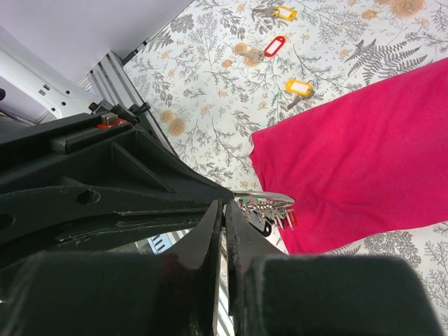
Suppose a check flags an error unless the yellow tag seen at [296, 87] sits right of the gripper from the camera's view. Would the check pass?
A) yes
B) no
A
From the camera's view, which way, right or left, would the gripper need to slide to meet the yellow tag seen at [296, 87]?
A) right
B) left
A
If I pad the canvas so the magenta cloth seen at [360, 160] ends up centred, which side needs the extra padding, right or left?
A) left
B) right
B
